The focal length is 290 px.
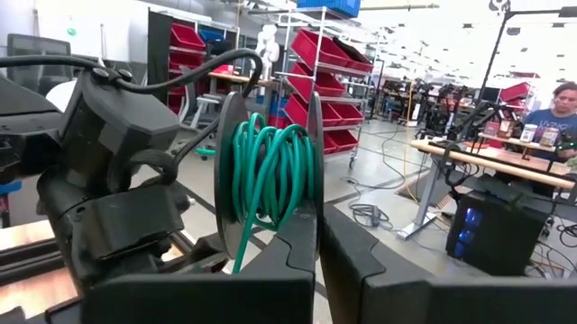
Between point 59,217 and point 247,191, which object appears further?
point 59,217

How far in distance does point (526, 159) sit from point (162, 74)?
401.1 cm

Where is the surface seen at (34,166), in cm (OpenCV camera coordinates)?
(-20.2, 0.3, 22.7)

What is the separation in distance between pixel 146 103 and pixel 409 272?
0.228 meters

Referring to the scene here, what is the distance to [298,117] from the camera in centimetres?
301.7

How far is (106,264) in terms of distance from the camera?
19.4 centimetres

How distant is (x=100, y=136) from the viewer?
0.661 ft

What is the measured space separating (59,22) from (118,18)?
0.701 meters

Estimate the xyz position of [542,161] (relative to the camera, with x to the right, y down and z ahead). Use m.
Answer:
(1.587, -0.014, 1.810)

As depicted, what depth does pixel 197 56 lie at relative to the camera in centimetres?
412.3

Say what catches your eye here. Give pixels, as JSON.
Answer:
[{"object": "teal-green cord", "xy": [270, 171]}]

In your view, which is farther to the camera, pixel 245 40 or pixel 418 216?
pixel 245 40

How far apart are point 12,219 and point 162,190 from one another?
202.7 cm

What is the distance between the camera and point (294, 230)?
0.259 feet

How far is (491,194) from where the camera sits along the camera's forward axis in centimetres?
198.2

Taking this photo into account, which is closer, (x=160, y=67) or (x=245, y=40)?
(x=160, y=67)

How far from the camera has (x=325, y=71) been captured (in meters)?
2.942

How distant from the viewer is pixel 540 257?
203.9cm
